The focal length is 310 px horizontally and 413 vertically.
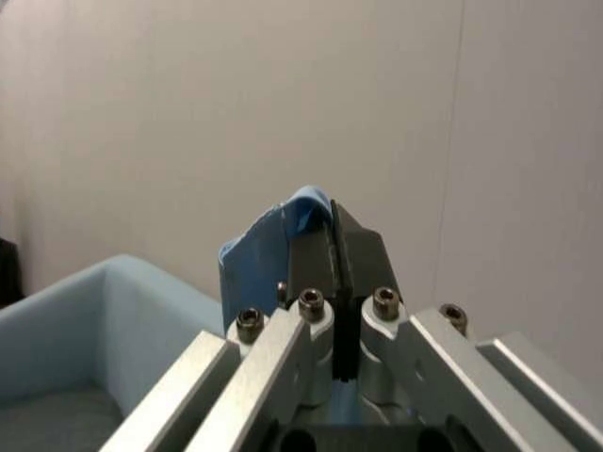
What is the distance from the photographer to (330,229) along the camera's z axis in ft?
0.45
